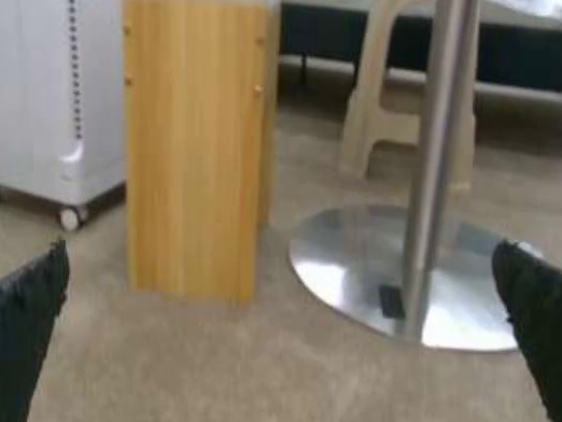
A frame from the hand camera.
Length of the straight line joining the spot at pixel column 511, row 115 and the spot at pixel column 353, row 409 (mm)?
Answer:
2071mm
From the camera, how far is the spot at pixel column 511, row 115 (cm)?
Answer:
251.3cm
